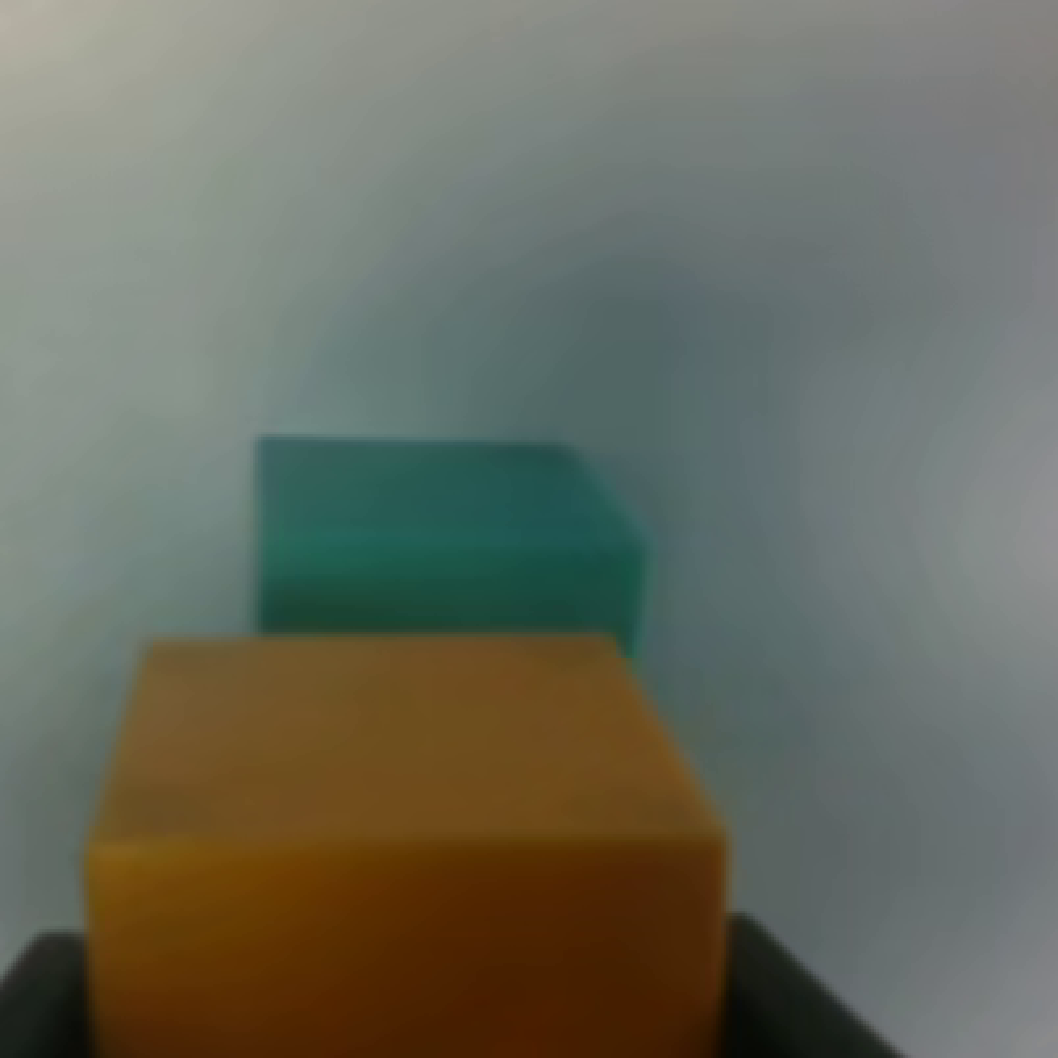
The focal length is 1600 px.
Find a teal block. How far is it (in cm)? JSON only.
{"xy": [382, 535], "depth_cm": 16.5}
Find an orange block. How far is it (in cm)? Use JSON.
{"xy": [406, 877], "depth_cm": 10.2}
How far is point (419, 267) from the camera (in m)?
0.190
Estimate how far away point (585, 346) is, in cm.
19.6
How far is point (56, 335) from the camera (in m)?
0.188
